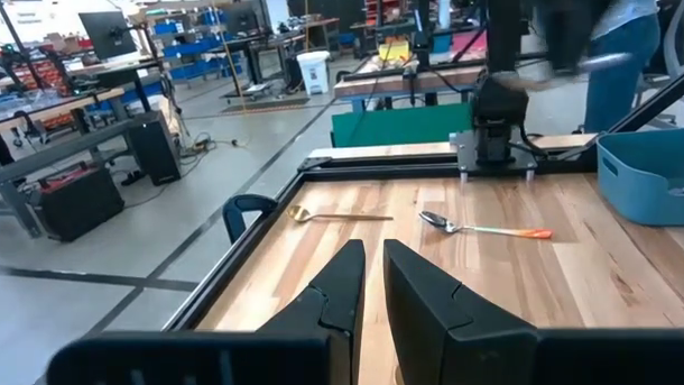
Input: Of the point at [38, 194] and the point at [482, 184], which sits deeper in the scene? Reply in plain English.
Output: The point at [38, 194].
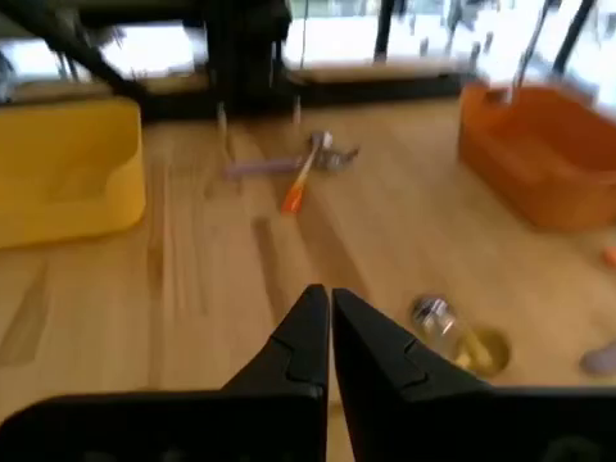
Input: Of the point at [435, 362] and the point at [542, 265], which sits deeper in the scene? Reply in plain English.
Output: The point at [542, 265].
